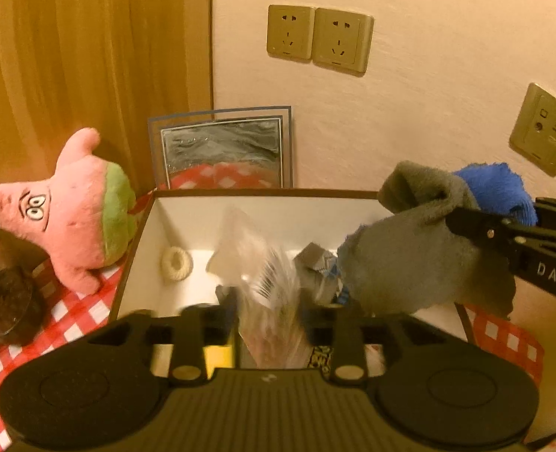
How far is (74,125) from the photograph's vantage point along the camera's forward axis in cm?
31.3

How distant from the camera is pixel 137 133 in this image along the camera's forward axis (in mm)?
418

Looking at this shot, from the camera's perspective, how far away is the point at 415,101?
0.980 feet

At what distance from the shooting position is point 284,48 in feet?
1.189

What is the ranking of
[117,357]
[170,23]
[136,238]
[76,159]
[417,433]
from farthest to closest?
[170,23] > [76,159] > [136,238] > [117,357] > [417,433]

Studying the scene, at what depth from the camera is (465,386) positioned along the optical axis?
1.84 inches

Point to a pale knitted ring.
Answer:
[176,264]

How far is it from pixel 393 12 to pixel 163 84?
37.9 cm

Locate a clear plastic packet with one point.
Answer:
(266, 283)

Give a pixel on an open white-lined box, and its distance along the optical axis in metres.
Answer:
[158,228], 0.334 metres

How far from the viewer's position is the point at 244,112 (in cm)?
38.5

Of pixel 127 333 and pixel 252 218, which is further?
pixel 252 218

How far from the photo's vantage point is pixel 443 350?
62 millimetres

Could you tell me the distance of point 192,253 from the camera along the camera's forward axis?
398 millimetres

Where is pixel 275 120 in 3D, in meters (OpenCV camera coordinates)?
(-0.004, -0.159, 0.402)

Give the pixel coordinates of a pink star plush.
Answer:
(72, 213)

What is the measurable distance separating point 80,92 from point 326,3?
37.0 cm

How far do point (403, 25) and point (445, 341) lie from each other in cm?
34.7

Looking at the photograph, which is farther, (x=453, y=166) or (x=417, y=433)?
(x=453, y=166)

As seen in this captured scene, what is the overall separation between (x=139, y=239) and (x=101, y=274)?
0.148m

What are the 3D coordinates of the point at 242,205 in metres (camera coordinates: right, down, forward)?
(-0.045, -0.026, 0.346)
